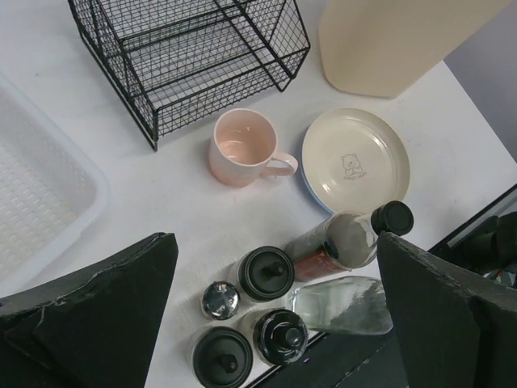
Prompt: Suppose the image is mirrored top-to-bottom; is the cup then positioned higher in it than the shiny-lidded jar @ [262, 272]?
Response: no

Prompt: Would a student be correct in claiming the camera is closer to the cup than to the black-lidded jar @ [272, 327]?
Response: no

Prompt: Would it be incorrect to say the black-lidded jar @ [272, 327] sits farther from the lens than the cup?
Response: yes

